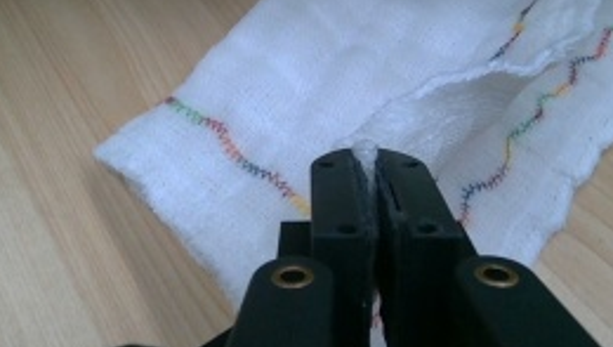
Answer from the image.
The spot at pixel column 211, row 154 — depth?
17.9 centimetres
Determine whether the spot at pixel column 477, row 107 or the spot at pixel column 548, row 79 is closer to the camera.
the spot at pixel column 477, row 107
I want to know how far the spot at pixel column 434, row 142 is from the spot at pixel column 142, row 12.
13.5 centimetres
farther from camera: the spot at pixel column 95, row 234 or the spot at pixel column 142, row 12?
the spot at pixel column 142, row 12
camera to the spot at pixel column 90, row 218 distance pls
16.9 centimetres
Estimate the distance between the camera and the spot at pixel column 434, row 142.
16.1 centimetres
